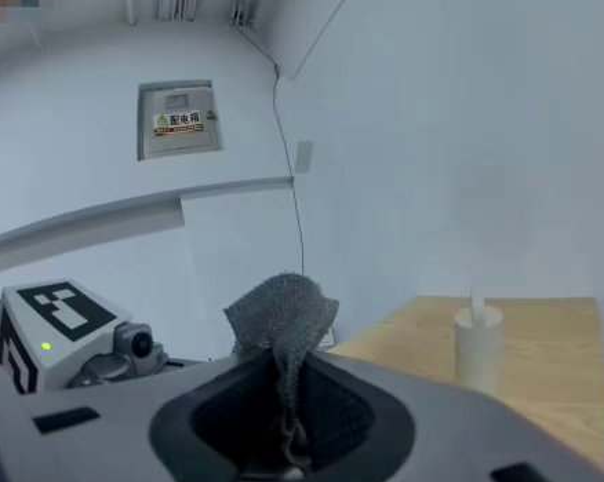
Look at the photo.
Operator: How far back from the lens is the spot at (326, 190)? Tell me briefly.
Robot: Along the camera's viewing axis, the spot at (326, 190) is 116.6 cm out.
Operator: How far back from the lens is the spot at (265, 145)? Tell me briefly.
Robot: Along the camera's viewing axis, the spot at (265, 145) is 118.0 cm out.
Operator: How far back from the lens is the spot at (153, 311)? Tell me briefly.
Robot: Along the camera's viewing axis, the spot at (153, 311) is 90.7 cm out.
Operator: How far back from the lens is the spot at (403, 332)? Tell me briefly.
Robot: Along the camera's viewing axis, the spot at (403, 332) is 53.9 cm out.
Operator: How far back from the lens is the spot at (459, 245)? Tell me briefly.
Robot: Along the camera's viewing axis, the spot at (459, 245) is 60.6 cm out.
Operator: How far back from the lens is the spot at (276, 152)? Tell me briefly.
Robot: Along the camera's viewing axis, the spot at (276, 152) is 120.2 cm out.
